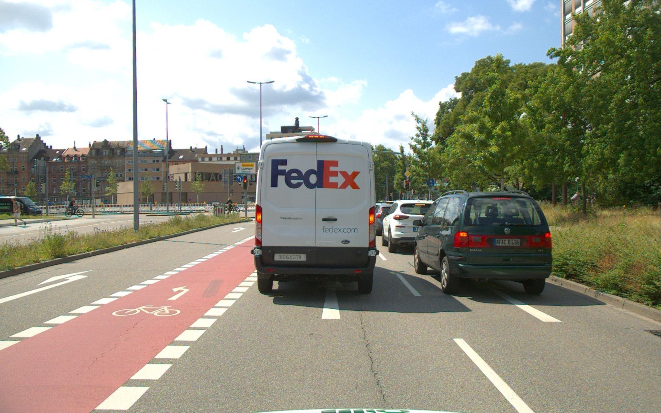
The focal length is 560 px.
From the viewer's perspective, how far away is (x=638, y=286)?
848 centimetres

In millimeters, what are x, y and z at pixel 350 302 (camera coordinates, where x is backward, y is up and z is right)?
(-8790, -1499, 237)

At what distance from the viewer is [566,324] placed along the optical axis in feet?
23.9

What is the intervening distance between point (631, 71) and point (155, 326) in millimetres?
25577

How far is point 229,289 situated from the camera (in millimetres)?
9967

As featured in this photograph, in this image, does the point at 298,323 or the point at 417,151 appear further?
the point at 417,151

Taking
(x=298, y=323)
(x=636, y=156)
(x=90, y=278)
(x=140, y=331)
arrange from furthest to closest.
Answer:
(x=636, y=156) > (x=90, y=278) > (x=298, y=323) > (x=140, y=331)

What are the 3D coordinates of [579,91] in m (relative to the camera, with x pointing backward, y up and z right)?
(-26.31, 5.02, 11.56)

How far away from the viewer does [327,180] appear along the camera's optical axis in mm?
8707

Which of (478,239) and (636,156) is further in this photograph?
(636,156)

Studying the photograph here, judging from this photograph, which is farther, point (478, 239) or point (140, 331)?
point (478, 239)

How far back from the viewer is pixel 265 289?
30.0ft

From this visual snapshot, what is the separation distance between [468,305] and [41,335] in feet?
19.3

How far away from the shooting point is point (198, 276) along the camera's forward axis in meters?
11.7

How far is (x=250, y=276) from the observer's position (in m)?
11.8

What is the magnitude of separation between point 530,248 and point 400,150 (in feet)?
149

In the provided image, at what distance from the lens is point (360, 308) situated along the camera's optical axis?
8.27m

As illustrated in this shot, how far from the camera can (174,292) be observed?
31.1 feet

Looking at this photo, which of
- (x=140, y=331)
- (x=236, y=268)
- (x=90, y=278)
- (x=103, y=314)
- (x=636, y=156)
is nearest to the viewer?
(x=140, y=331)

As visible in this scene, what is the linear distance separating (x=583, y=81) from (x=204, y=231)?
65.3ft

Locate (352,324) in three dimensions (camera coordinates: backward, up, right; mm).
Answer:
(-7220, -1502, 216)

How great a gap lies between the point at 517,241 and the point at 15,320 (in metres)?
7.43

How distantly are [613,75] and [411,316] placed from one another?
2389 centimetres
